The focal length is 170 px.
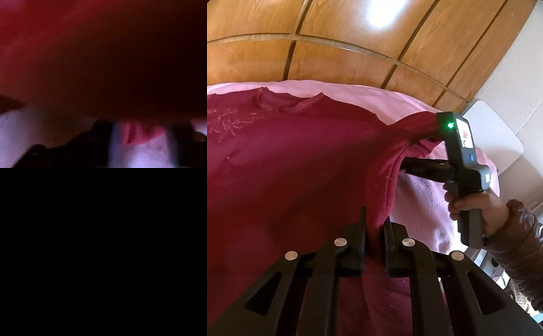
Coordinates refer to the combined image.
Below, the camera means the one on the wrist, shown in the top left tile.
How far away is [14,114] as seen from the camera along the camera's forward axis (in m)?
0.170

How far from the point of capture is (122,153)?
13.6 cm

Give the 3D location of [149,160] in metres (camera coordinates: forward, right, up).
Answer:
(0.128, 0.034, -0.063)

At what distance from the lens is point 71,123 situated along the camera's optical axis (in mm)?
153

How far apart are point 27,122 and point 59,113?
39 mm

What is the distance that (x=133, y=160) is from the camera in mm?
132

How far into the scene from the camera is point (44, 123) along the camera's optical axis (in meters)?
0.158

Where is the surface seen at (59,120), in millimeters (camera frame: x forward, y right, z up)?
(157, -42, -34)

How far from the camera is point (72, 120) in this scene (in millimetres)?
154

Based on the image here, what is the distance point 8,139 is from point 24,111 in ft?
0.129

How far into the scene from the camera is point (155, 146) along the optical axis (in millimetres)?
130

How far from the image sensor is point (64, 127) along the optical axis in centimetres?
15.2

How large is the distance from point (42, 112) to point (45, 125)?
0.013 meters

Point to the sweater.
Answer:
[197,29]

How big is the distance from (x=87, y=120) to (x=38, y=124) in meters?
0.051
